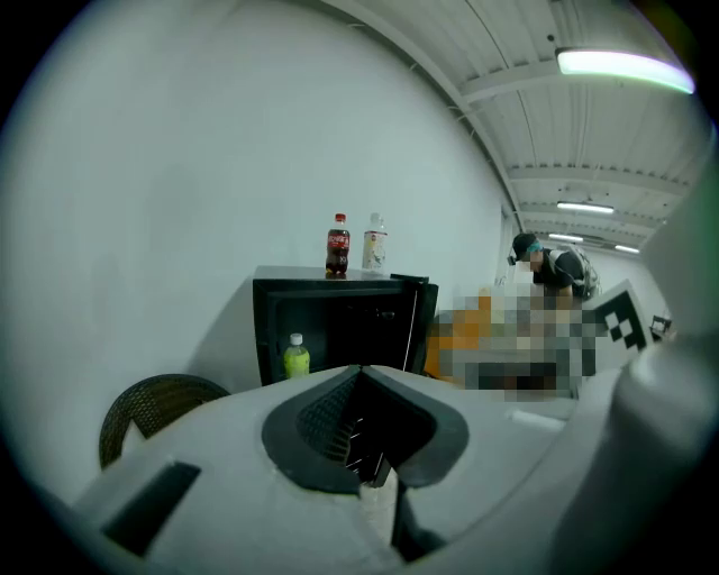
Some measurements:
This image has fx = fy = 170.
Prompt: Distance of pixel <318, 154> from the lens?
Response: That's 24.1 inches.

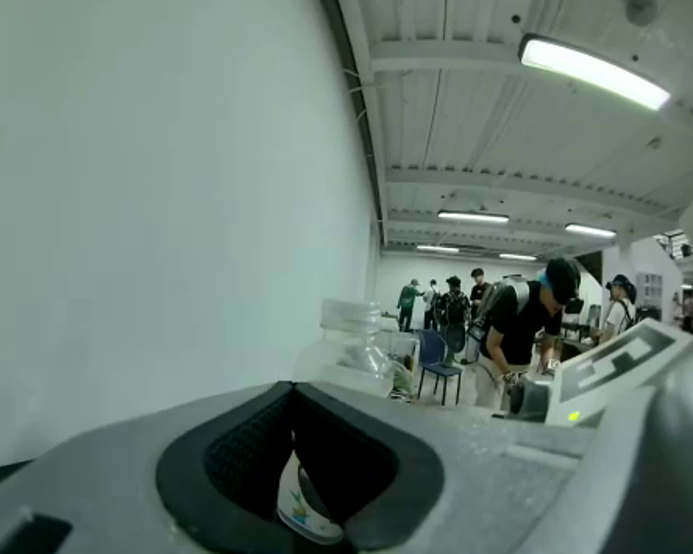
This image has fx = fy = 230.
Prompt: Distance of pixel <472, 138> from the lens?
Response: That's 89.1 inches.

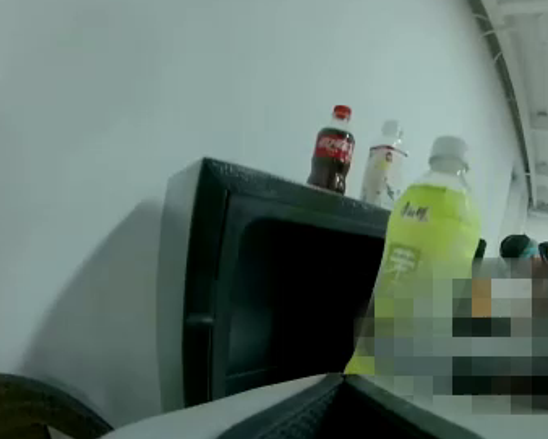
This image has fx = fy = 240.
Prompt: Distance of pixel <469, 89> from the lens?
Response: That's 47.1 inches.

